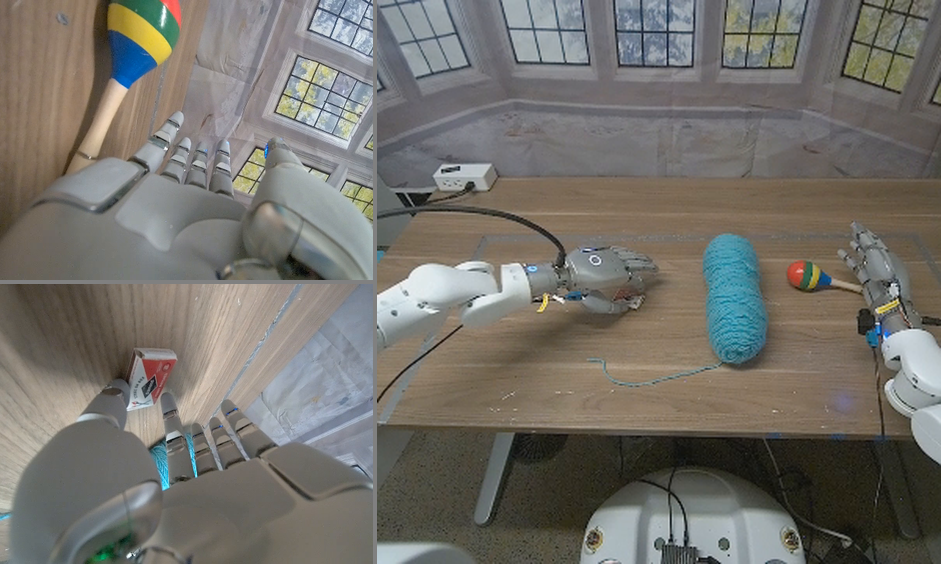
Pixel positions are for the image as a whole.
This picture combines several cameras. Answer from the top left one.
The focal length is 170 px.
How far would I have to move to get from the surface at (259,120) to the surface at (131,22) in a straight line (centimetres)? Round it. Roughly 49 cm.
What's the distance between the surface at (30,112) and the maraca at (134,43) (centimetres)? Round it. Roughly 8 cm.
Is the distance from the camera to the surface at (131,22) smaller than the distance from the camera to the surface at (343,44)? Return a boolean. True
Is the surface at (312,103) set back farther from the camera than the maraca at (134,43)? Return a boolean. True
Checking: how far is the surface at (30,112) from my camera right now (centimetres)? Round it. Roughly 12 cm.
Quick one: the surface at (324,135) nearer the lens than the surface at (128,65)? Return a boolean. False
